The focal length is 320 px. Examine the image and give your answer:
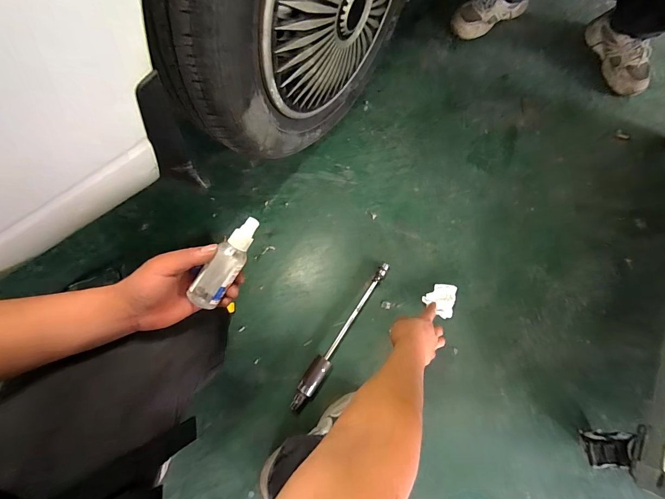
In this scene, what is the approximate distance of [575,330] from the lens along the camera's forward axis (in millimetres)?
710

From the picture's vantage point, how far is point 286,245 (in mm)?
780

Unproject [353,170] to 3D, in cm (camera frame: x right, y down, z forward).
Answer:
(5.7, -20.9, 83.8)

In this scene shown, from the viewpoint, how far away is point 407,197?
2.691ft

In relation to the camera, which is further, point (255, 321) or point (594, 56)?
point (594, 56)

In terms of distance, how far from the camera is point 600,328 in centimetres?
70.6

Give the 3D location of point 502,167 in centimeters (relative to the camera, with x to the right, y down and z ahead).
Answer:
(44.8, -21.6, 83.5)

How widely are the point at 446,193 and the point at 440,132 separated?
181mm

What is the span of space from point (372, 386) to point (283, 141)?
19.69 inches

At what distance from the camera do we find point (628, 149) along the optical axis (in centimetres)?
84.0

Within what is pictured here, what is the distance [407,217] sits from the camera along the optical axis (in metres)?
0.806

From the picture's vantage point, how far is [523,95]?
0.884 metres

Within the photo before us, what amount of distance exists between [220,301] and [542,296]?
713mm

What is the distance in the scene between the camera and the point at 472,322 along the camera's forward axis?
736mm

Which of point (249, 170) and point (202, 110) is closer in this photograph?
point (202, 110)

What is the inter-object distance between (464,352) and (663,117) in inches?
35.05

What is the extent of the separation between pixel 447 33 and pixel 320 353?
99.1cm

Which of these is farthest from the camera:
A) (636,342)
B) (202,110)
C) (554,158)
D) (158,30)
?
(554,158)

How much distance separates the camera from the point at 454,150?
845 mm

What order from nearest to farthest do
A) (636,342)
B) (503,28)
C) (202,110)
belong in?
(202,110), (636,342), (503,28)

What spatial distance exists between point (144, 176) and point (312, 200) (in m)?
0.421

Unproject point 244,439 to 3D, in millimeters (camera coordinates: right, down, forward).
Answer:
(-184, 400, 664)

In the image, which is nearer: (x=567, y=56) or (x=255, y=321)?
(x=255, y=321)
